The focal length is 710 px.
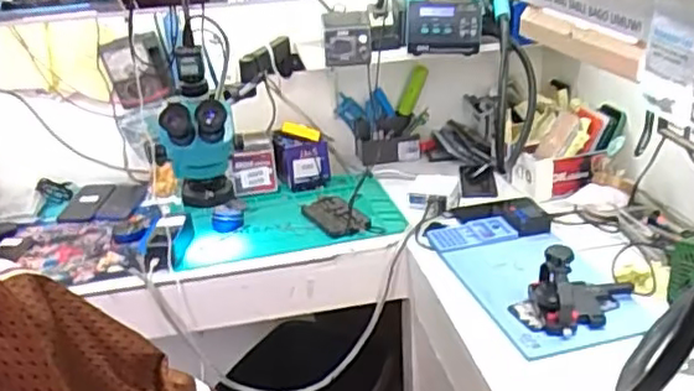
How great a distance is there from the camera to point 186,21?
1.15 meters

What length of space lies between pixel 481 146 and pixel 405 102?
0.734 feet

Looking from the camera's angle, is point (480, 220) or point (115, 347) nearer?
point (115, 347)

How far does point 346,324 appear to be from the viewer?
1520mm

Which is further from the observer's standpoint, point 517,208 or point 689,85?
point 517,208

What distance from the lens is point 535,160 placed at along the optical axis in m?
1.42

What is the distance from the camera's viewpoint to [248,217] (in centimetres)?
141.1

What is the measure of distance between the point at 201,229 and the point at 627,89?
0.90 m

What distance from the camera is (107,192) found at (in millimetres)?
1586

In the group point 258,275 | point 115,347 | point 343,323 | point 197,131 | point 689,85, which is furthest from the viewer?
point 343,323

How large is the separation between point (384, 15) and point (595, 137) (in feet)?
1.61

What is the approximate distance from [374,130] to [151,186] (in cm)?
51.5

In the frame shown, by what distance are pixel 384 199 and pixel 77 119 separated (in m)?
0.65

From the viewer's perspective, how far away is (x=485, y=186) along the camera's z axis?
158.0cm

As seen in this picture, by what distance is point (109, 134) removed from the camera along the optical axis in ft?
4.81

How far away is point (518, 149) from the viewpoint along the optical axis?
147.7 centimetres

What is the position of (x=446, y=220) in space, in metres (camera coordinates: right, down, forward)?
(0.193, 0.049, 1.367)

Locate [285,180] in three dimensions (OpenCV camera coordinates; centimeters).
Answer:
(-13.3, -3.3, 152.7)

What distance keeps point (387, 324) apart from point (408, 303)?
76 millimetres

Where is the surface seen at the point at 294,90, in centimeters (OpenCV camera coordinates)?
(-12.0, -23.8, 160.8)

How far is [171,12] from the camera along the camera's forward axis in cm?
117.0

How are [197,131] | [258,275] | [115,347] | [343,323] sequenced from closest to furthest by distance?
[115,347] → [197,131] → [258,275] → [343,323]

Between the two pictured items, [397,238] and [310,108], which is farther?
[310,108]
